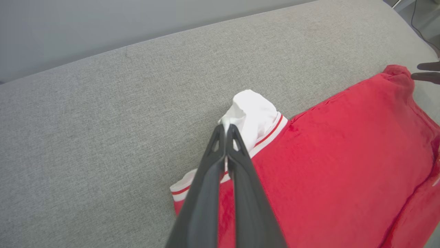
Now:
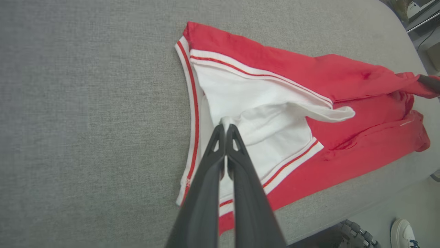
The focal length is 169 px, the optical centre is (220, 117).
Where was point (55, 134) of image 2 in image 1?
out of view
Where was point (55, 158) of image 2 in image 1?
out of view
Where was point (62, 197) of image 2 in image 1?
out of view
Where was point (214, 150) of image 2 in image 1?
on the gripper
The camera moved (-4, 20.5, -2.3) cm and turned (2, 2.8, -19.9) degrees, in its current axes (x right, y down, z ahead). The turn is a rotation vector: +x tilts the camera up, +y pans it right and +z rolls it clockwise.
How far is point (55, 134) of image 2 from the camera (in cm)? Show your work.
Match in image 1: out of view, so can't triangulate
Depth by eye ≈ 13.0 cm
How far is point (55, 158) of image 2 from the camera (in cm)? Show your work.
Match in image 1: out of view, so can't triangulate
Depth by eye ≈ 12.7 cm
